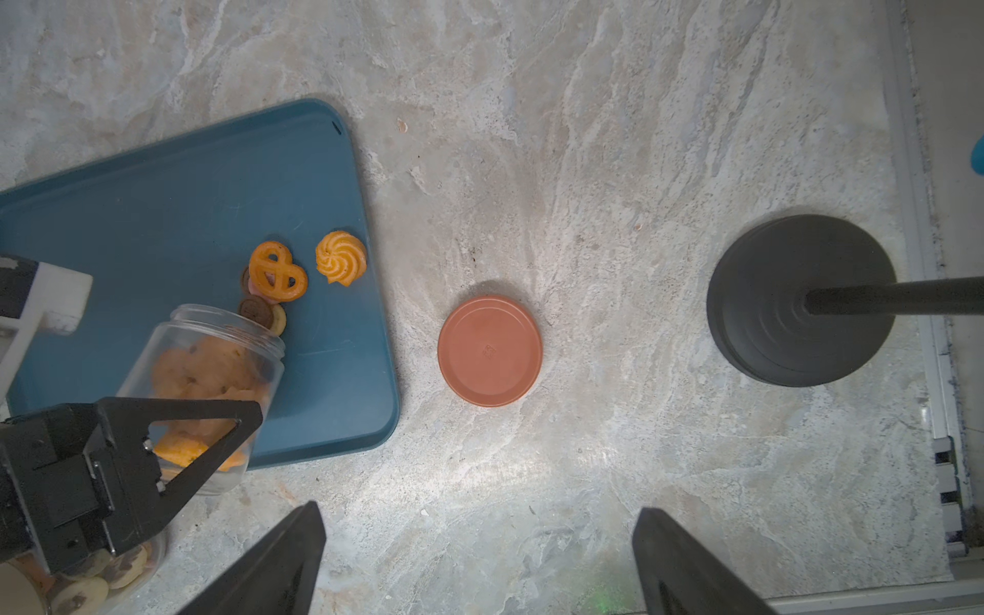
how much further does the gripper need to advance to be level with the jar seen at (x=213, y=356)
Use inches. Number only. 5.6
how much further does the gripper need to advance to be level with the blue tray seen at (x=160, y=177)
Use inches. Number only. 10.4
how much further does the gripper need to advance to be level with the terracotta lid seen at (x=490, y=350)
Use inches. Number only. 6.7
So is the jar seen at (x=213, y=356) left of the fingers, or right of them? left
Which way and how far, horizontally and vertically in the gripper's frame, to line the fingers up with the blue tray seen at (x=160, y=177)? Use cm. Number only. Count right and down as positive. -28.2, -6.2
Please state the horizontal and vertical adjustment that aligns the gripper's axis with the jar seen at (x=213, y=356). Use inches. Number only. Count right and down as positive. -7.2, 1.4
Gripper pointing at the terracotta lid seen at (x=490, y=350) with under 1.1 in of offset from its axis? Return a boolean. False
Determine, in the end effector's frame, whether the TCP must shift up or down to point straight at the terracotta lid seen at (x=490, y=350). down
